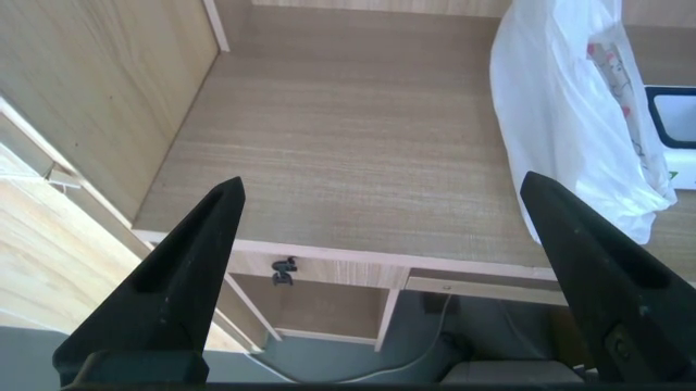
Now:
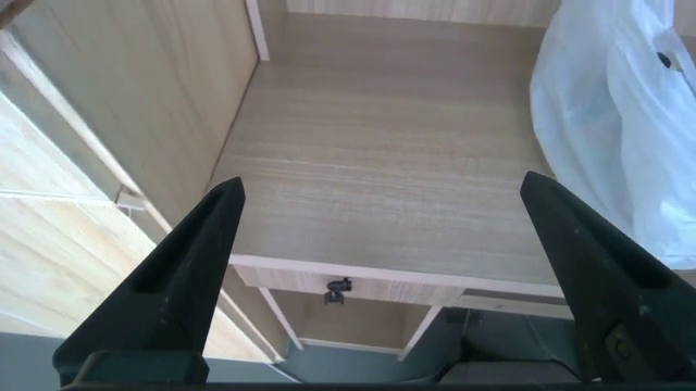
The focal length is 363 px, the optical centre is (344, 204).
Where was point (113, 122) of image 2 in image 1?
[38, 100]
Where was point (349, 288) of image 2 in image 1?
[294, 268]
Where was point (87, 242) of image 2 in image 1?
[33, 222]
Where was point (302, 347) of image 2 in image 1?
[280, 337]
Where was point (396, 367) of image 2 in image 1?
[373, 358]
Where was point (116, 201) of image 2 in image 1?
[48, 177]
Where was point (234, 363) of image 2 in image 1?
[213, 353]
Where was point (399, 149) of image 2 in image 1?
[348, 134]
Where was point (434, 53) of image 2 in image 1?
[392, 43]
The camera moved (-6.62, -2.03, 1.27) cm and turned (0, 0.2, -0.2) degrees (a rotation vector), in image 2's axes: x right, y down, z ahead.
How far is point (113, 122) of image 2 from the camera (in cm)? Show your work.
Same point in image 1: (38, 100)
Lens distortion: small
Without the rotation = (38, 100) rotated by (0, -0.2, 0.2) degrees = (36, 99)
Parallax in x = 36 - 113 = -77 px
Pixels from centre = 36 - 344 = -308 px
Depth = (focal length * move right - pixels from centre * move ahead) / parallax = (363 * (-6.62) - (-308) * 1.27) / (-77) = (-2403.06 - (-391.16)) / (-77) = -2011.9 / (-77) = 26.1 cm
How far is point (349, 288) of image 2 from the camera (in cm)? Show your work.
Same point in image 1: (294, 268)
Lens distortion: small
Without the rotation = (294, 268) rotated by (0, -0.2, 0.2) degrees = (292, 268)
Parallax in x = 292 - 349 = -57 px
Pixels from centre = 292 - 344 = -52 px
Depth = (focal length * move right - pixels from centre * move ahead) / parallax = (363 * (-6.62) - (-52) * 1.27) / (-57) = (-2403.06 - (-66.04)) / (-57) = -2337.02 / (-57) = 41.0 cm
